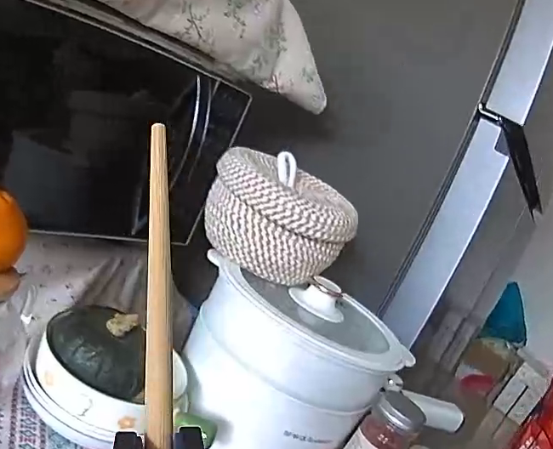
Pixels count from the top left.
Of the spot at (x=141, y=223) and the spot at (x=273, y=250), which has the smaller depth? The spot at (x=273, y=250).
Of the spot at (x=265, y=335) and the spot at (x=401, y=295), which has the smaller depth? The spot at (x=265, y=335).
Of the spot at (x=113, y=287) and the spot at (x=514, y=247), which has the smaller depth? The spot at (x=113, y=287).
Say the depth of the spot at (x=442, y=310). About 85.5 centimeters.
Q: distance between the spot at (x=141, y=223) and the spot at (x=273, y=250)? About 22.8 centimeters.
